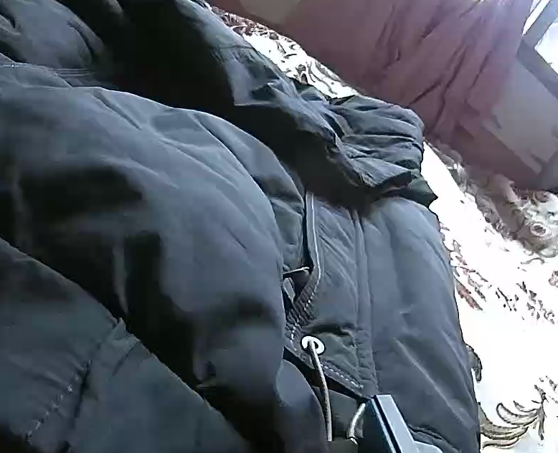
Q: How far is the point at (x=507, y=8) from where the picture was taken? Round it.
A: It's about 1.11 m away.
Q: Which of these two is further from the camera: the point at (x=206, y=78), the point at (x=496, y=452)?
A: I think the point at (x=206, y=78).
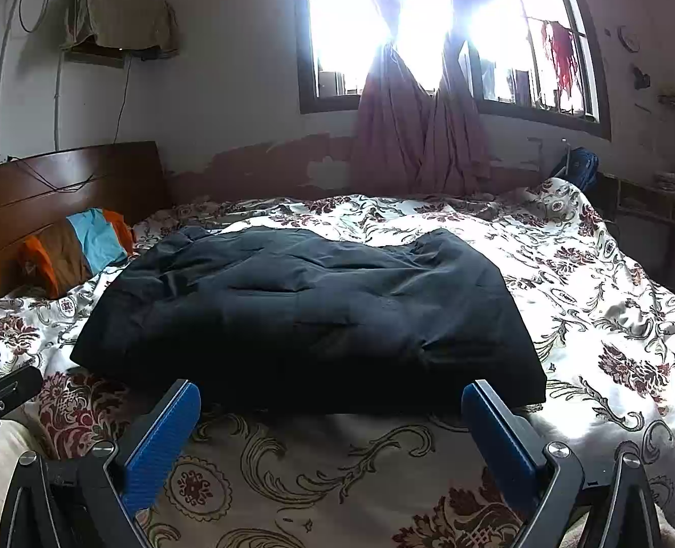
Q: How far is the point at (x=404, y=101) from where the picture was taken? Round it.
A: It's about 1.22 m away.
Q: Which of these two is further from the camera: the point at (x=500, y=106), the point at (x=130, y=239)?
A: I think the point at (x=500, y=106).
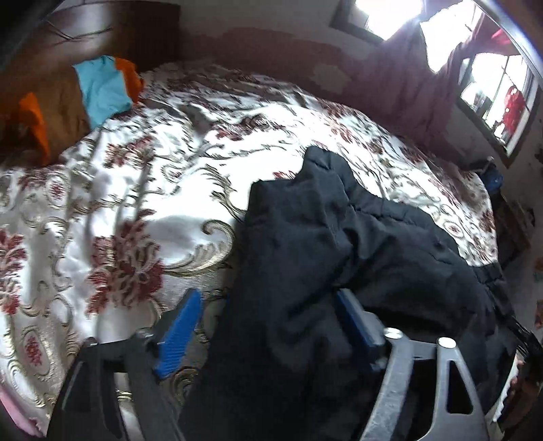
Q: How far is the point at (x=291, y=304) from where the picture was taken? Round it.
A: It's about 0.11 m away.
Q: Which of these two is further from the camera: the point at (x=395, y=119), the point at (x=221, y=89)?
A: I think the point at (x=395, y=119).
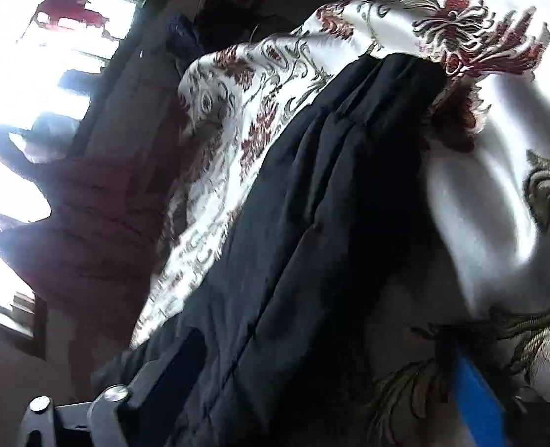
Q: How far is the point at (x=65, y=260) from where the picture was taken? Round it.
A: It's about 0.86 m away.
